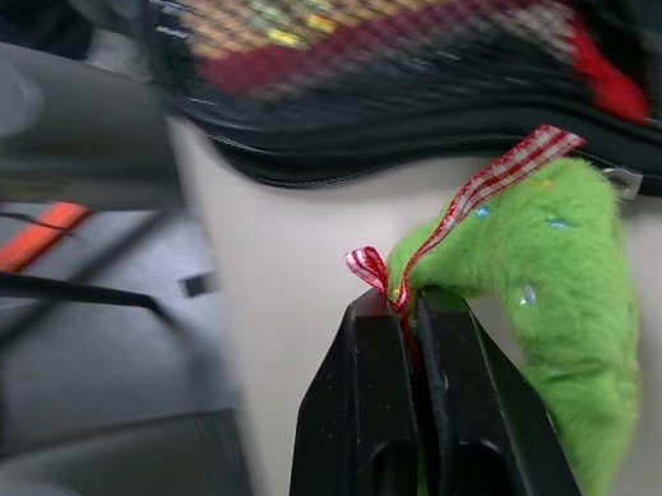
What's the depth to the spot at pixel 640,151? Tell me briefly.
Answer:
Roughly 0.108 meters.
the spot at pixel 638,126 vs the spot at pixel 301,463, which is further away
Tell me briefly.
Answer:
That's the spot at pixel 638,126.
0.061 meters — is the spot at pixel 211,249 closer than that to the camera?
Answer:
No.
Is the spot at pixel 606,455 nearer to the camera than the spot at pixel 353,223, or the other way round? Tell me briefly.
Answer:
It's the spot at pixel 606,455.
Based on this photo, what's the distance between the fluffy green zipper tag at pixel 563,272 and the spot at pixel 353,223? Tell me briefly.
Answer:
Roughly 0.066 meters in a straight line.
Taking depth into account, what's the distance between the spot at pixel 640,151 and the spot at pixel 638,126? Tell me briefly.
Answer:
Around 0.005 meters, point to point.
